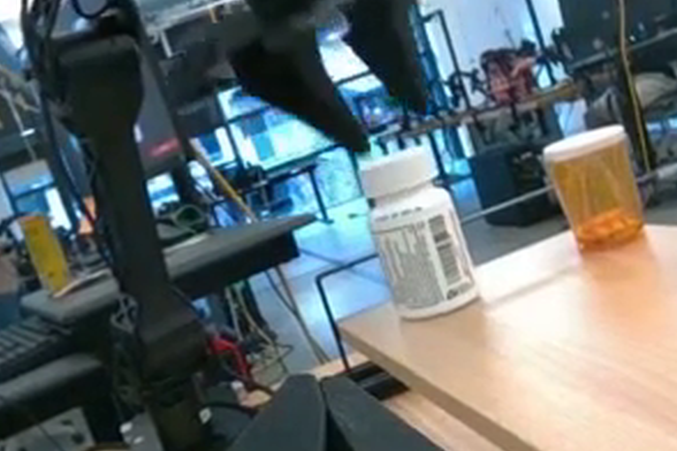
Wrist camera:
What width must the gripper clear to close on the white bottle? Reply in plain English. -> It measures about 49 millimeters.
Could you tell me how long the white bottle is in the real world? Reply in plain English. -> Probably 94 millimeters.
